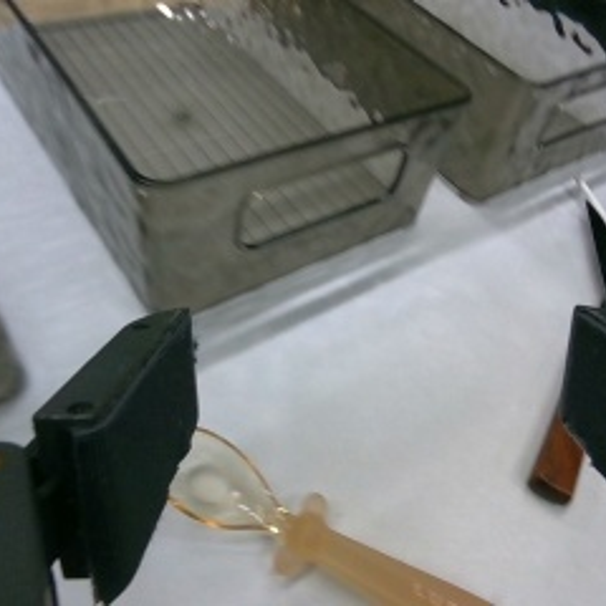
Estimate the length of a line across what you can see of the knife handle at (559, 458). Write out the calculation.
Physical span ~ 1.7 cm
Endpoints: (541, 452), (582, 466)
Span in the image = sqrt((582 - 541)**2 + (466 - 452)**2) = 43 px
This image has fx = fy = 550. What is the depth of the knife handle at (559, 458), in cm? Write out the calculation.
Distance = focal length * physical span / span in the image = 550 * 1.7 / 43 = 21.7 cm
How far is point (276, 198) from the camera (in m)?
0.28
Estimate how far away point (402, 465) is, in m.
0.21
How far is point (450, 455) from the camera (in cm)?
21.4
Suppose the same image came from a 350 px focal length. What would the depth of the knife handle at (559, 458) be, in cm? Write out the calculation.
Distance = focal length * physical span / span in the image = 350 * 1.7 / 43 = 13.8 cm
